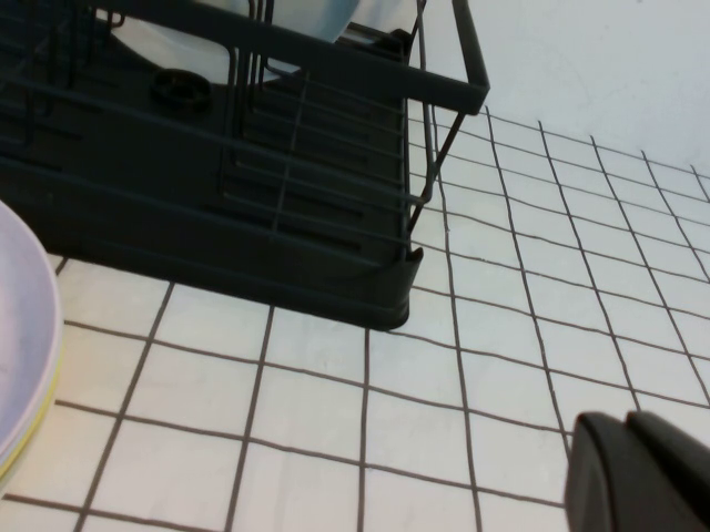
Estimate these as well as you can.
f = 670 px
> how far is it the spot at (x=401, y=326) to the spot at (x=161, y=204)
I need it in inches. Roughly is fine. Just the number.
5
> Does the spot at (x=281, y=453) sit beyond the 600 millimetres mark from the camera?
no
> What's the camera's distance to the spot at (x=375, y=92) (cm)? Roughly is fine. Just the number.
26
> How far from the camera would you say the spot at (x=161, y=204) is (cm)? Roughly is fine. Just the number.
32
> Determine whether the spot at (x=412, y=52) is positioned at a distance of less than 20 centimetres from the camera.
no
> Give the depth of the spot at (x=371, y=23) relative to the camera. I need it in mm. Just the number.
552
